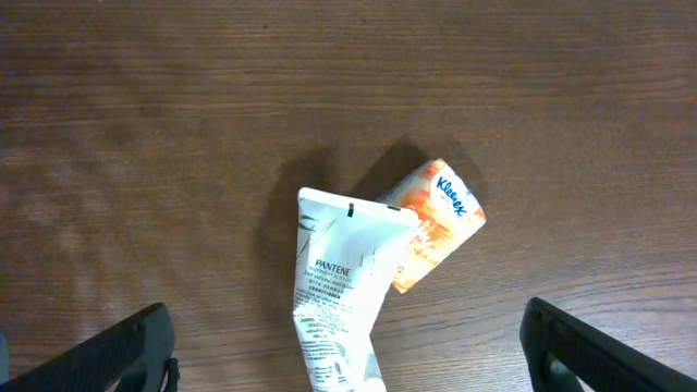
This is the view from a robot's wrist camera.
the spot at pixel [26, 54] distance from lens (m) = 0.223
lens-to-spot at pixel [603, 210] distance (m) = 0.262
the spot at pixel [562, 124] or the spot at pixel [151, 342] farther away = spot at pixel [562, 124]
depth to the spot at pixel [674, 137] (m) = 0.269
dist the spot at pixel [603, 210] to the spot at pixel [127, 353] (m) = 0.303
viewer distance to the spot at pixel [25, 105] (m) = 0.222
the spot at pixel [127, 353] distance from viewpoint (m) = 0.076
